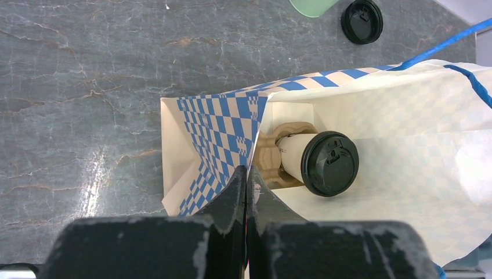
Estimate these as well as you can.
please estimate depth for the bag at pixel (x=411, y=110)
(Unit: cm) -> Maybe 29.4 centimeters.
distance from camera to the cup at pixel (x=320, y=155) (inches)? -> I'd estimate 12.5 inches.
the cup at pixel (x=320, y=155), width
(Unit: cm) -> About 11.0 centimeters across.
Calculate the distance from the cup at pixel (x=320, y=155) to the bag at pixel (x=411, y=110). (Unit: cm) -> It's about 11.7 centimeters.
